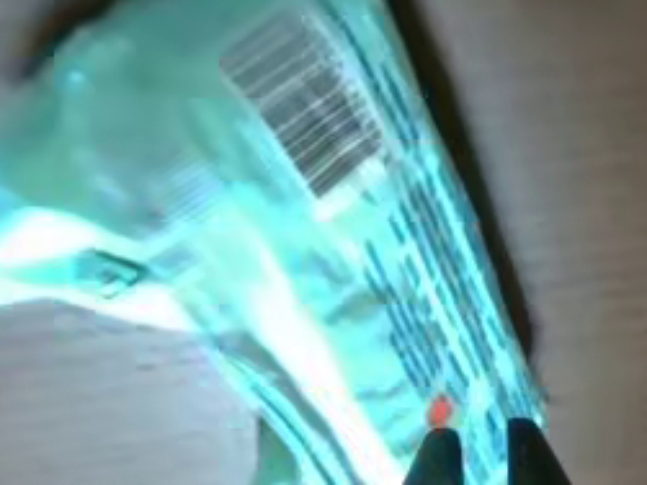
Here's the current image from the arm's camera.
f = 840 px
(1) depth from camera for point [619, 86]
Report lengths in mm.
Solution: 148 millimeters
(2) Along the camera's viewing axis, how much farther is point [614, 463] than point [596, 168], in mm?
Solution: 45 millimeters
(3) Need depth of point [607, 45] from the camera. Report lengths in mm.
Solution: 144 millimeters
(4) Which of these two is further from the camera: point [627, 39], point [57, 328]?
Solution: Point [57, 328]
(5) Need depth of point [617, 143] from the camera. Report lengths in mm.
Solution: 155 millimeters
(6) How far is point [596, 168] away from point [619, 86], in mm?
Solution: 18 millimeters
